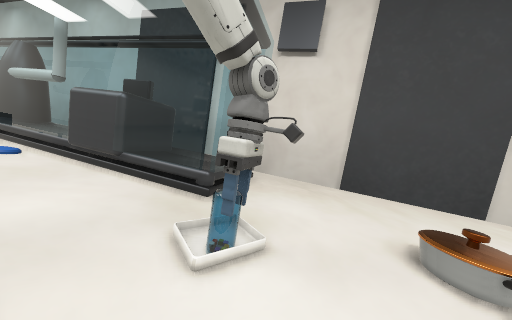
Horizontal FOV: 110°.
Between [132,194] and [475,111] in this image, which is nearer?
[132,194]

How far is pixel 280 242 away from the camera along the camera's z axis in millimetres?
429

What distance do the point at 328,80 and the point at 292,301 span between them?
1761 mm

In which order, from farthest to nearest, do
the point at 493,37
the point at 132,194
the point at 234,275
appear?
the point at 493,37
the point at 132,194
the point at 234,275

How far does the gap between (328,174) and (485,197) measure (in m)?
1.08

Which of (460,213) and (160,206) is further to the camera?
(460,213)

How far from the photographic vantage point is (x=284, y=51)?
1.73 metres

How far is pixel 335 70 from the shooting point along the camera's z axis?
162.2cm

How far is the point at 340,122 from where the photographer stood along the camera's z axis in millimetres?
1631

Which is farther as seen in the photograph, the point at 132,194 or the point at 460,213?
the point at 460,213

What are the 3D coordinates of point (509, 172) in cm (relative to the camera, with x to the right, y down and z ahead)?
(182.6, 9.0, 131.3)

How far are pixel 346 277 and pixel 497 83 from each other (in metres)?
1.95

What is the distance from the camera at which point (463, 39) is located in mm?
1329

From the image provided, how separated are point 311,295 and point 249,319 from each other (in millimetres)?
111

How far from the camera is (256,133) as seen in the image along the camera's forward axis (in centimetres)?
30.5

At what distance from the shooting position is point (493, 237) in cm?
72.3

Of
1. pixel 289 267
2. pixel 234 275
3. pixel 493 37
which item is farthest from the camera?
pixel 493 37

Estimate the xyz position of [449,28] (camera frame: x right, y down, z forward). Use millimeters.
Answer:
(1433, -974, 1349)

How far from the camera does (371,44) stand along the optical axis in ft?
4.93

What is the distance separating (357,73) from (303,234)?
1.62 meters

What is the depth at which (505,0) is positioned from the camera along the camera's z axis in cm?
125.2

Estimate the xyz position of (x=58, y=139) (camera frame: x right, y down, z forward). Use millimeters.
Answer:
(-984, -102, 908)

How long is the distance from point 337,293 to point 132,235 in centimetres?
39.3
